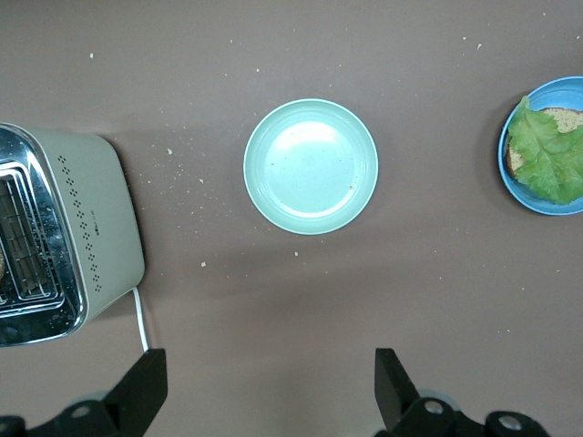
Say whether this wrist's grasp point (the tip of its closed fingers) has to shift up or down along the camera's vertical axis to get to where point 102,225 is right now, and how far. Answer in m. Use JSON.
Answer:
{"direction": "up", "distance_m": 0.059}

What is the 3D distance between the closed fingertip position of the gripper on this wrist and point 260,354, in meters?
0.467

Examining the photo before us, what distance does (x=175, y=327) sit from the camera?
23.34 inches

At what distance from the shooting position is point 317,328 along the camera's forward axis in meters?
0.589

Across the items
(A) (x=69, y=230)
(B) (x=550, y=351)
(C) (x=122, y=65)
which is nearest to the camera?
(A) (x=69, y=230)

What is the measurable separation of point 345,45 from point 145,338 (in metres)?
0.561

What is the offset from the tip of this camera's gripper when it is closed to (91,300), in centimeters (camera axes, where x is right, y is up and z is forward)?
(-22.8, -3.0, 24.7)

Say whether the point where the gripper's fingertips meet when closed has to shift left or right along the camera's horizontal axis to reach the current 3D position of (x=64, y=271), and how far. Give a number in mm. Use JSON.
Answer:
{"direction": "left", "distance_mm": 246}

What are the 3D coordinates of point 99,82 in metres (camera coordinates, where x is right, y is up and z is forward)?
(-0.291, 0.209, 0.523)

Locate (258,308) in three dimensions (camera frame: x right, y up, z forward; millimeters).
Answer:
(-60, -142, 584)

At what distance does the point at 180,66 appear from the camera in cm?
51.8

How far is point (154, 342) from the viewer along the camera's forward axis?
598mm

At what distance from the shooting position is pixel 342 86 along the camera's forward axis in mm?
520

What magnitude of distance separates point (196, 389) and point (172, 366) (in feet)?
0.191

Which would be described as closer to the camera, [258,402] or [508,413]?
[508,413]

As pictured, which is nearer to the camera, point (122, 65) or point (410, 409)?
point (410, 409)

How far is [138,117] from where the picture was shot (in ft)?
1.744

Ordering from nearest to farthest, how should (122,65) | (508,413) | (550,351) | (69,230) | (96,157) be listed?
1. (508,413)
2. (69,230)
3. (96,157)
4. (122,65)
5. (550,351)

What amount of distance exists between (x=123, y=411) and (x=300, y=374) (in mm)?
535

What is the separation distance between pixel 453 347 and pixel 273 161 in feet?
1.409

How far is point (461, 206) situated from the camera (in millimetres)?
550

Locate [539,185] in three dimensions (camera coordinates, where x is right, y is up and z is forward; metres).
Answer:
(0.351, 0.053, 0.500)

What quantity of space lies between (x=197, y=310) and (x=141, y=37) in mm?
428

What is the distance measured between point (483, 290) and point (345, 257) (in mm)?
234

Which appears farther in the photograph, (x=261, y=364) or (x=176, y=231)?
(x=261, y=364)

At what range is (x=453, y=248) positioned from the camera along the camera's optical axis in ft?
1.844

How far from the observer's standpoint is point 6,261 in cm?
39.4
